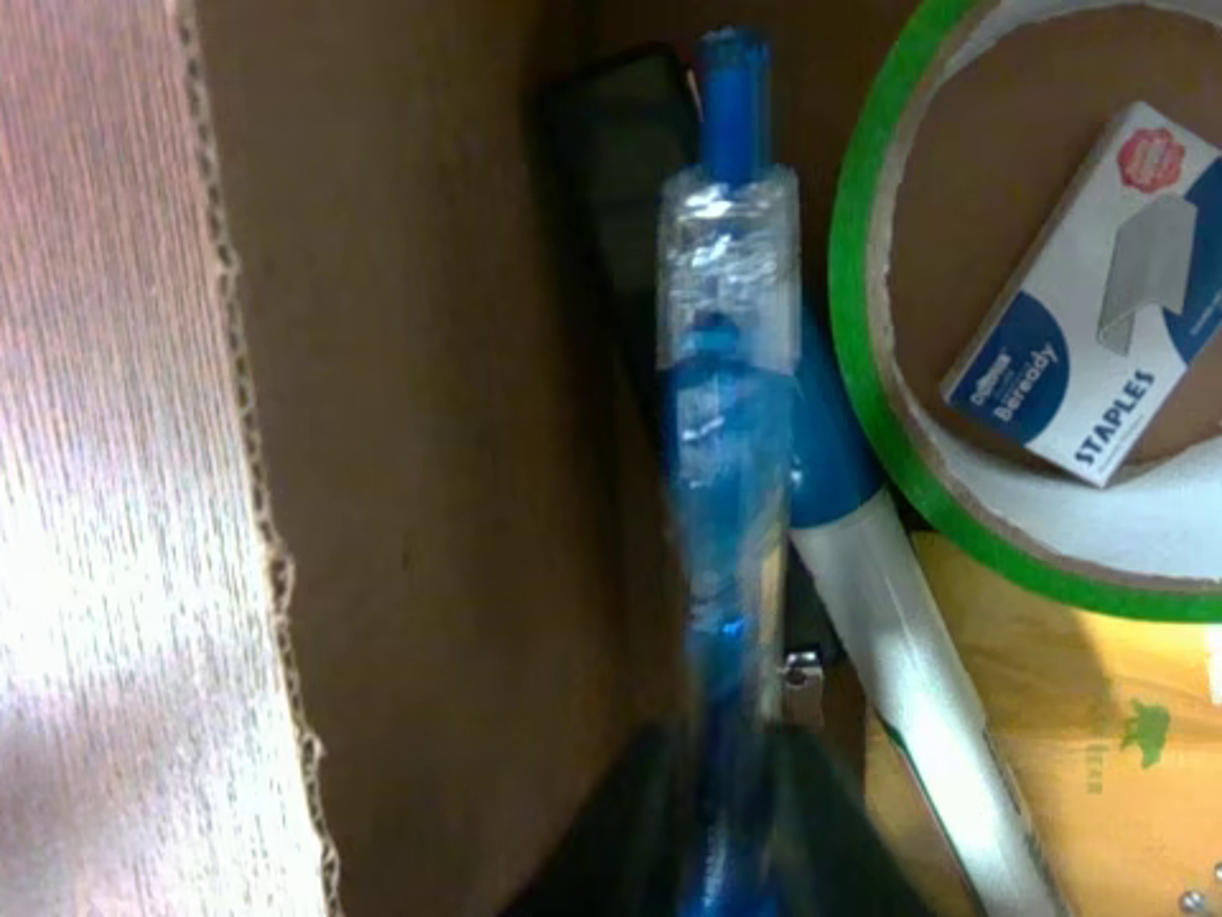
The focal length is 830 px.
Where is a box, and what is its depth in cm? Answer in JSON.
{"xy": [1162, 238], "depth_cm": 12.4}
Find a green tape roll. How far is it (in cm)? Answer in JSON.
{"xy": [1157, 599], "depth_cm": 10.2}
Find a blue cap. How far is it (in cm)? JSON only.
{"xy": [731, 141], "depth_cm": 7.8}
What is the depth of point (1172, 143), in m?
0.12
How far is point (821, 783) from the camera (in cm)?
7.6
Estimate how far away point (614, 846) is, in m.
0.07
